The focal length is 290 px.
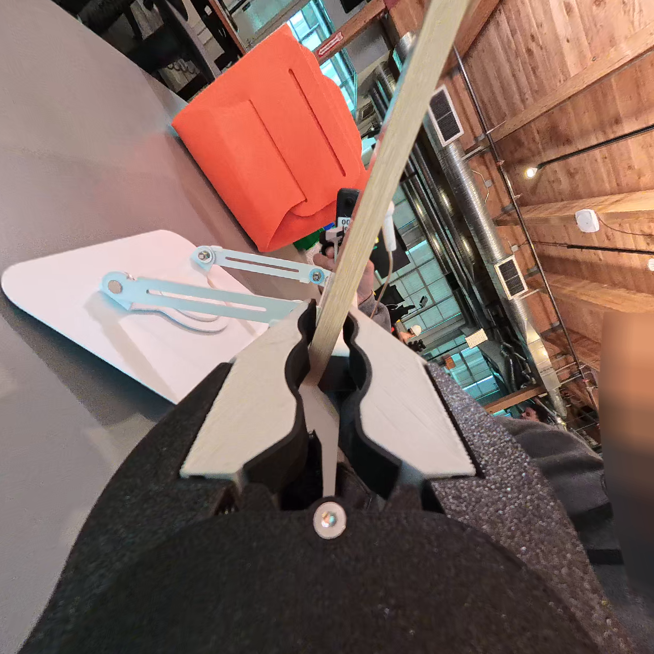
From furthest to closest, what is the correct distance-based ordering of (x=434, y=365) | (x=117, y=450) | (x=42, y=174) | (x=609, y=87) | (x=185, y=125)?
(x=609, y=87)
(x=185, y=125)
(x=42, y=174)
(x=117, y=450)
(x=434, y=365)

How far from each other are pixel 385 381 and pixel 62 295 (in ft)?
0.80

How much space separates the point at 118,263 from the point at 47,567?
225 millimetres

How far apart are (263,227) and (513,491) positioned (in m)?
0.60

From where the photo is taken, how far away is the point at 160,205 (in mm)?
393

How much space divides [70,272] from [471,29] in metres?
5.16

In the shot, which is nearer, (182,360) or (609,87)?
(182,360)

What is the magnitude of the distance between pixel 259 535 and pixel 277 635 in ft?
0.04

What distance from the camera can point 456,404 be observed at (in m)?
0.08

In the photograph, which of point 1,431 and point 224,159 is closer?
point 1,431

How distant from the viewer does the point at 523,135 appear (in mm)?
3907

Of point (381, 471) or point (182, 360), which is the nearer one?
point (381, 471)

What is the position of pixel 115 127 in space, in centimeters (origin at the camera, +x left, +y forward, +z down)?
(27.4, 39.3, -25.9)

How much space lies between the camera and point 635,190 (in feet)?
9.32

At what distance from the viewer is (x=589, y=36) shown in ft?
8.33

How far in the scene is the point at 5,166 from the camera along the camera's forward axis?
0.746ft

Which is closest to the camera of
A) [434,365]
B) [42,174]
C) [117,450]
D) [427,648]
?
[427,648]

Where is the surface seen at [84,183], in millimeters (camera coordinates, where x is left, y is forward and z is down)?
(234, 292, -138)

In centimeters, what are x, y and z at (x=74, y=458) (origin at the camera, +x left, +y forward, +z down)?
(14.7, 17.3, 7.7)

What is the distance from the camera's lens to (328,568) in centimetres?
4.5

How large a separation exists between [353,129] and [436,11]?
1.965ft

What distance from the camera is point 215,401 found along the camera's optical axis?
0.263ft

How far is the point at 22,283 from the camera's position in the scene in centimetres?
19.3
